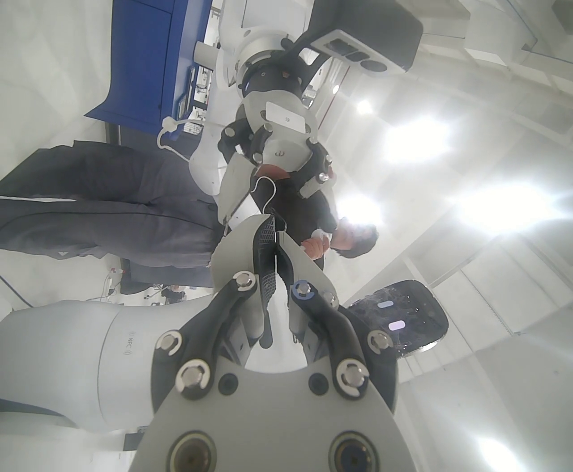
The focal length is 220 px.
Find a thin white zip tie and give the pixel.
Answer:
(275, 189)

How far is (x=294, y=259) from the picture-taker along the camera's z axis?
10.9cm

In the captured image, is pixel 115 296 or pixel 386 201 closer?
pixel 115 296

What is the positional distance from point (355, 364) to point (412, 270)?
6.111 meters

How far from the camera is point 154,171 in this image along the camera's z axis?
718 millimetres

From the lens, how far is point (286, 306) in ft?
1.304

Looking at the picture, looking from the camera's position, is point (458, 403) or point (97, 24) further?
point (458, 403)

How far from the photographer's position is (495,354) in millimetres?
3666

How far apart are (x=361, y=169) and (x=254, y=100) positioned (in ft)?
23.506

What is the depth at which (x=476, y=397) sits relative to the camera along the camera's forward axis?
11.889 feet

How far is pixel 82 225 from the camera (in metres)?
0.614

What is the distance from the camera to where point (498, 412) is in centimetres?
319.6

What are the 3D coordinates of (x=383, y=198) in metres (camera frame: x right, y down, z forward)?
(2.937, -1.048, 5.939)

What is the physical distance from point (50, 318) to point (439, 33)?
7.220 meters

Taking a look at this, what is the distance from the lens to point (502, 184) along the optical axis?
3764 millimetres

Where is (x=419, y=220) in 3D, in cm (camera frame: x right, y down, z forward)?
(342.4, -37.7, 510.1)

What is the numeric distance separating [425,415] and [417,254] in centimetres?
344.4

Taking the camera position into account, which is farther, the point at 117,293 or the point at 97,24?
the point at 117,293
